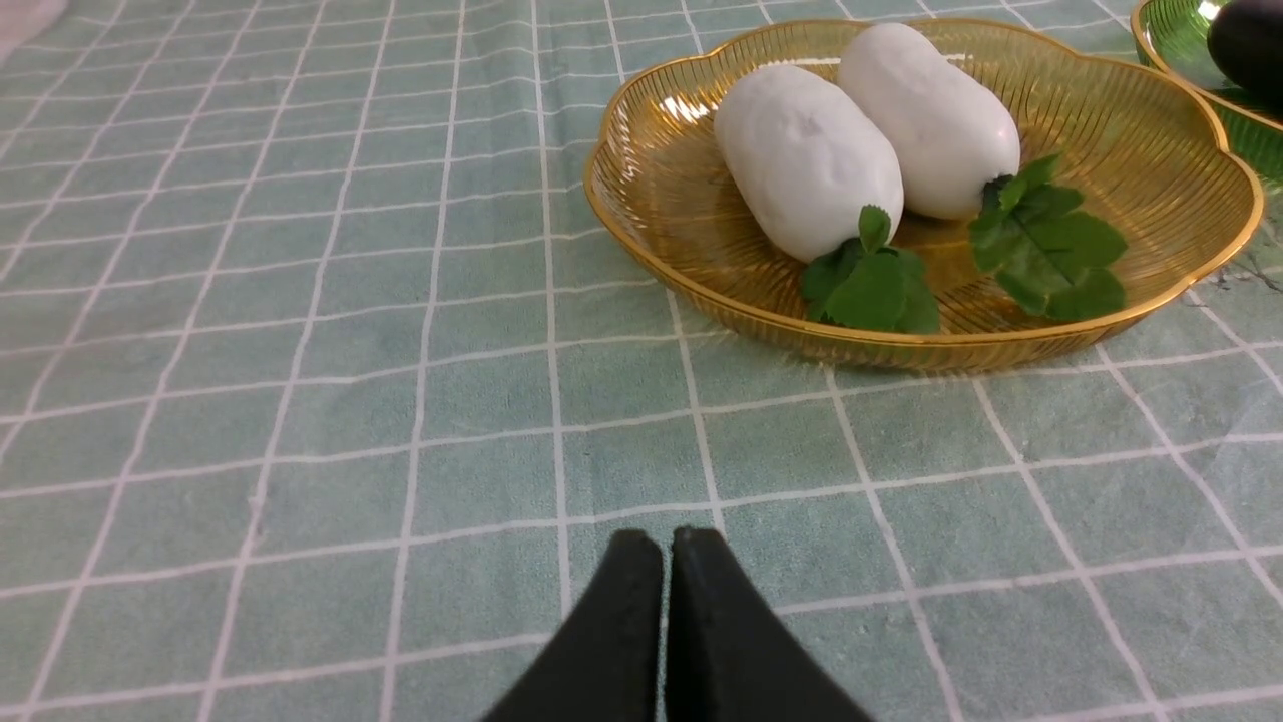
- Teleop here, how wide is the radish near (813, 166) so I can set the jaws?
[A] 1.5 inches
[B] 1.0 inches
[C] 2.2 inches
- [C] 2.2 inches
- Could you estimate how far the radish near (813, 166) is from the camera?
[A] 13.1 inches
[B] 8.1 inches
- [A] 13.1 inches
